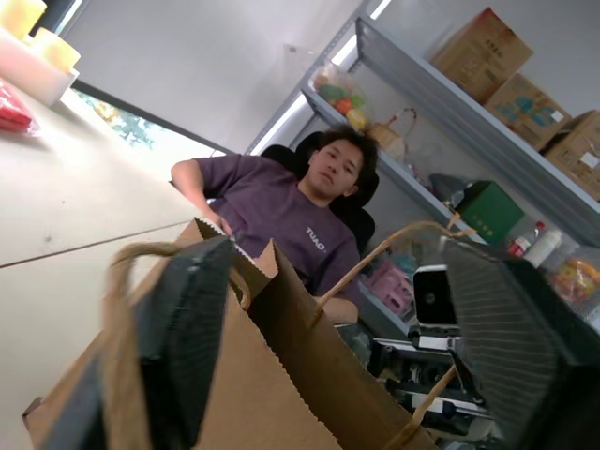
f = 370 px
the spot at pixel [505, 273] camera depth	7.4 centimetres
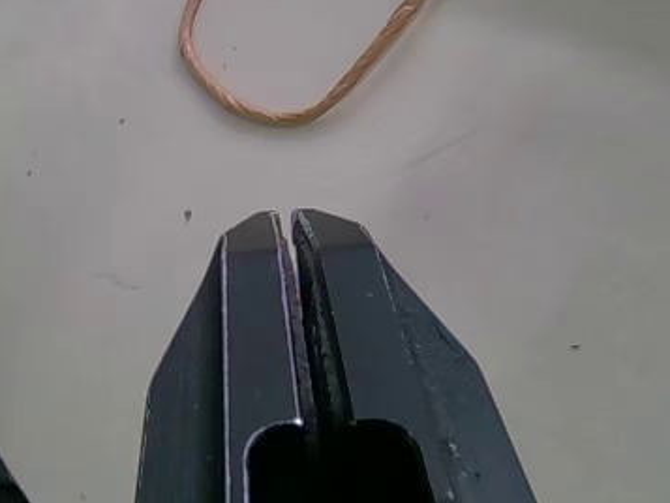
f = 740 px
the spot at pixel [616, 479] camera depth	13.0 centimetres
